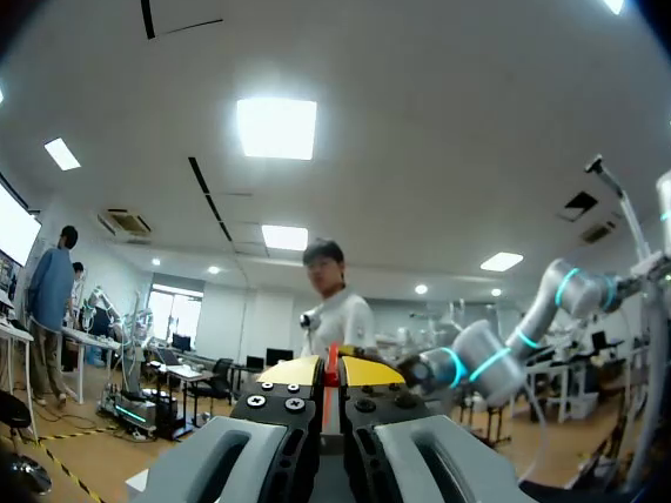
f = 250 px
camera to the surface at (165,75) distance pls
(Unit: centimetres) 114 centimetres
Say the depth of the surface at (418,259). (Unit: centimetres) 384 centimetres
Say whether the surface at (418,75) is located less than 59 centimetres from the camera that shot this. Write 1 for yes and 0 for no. 0
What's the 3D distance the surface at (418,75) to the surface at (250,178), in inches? 69 inches
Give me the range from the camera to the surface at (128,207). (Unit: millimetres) 2596 millimetres
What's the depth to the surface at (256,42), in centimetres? 108 centimetres
